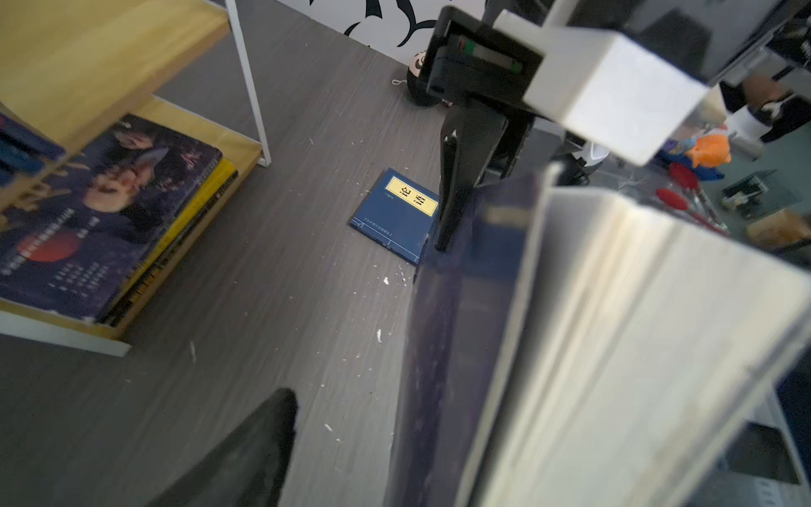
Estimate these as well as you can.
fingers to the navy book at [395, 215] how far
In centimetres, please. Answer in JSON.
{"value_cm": 38.4}
